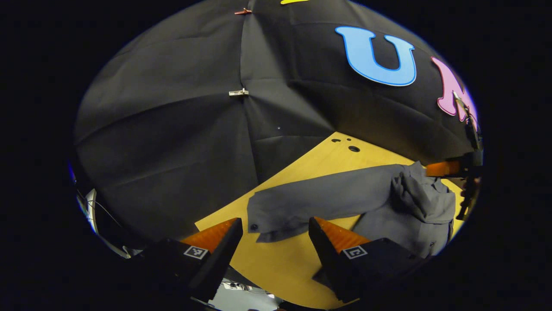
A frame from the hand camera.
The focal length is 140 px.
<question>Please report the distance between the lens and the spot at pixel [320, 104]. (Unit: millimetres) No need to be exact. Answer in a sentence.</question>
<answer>Its depth is about 608 mm.</answer>
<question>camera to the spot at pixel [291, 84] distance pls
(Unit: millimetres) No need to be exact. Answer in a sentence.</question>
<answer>The camera is 600 mm from the spot at pixel [291, 84].</answer>
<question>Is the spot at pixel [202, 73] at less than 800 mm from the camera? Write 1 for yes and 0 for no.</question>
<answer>1</answer>
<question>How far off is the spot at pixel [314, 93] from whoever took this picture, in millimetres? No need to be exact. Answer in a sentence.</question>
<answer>The spot at pixel [314, 93] sits about 582 mm away.</answer>
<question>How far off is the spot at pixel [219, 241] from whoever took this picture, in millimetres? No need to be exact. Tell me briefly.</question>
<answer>Looks like 92 mm.</answer>
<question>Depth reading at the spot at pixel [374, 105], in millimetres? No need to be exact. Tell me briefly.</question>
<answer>Looks like 421 mm.</answer>
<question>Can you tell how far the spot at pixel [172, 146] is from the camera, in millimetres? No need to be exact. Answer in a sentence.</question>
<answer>The depth is 445 mm.</answer>
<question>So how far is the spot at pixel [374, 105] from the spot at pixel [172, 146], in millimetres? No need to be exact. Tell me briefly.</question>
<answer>Around 842 mm.</answer>
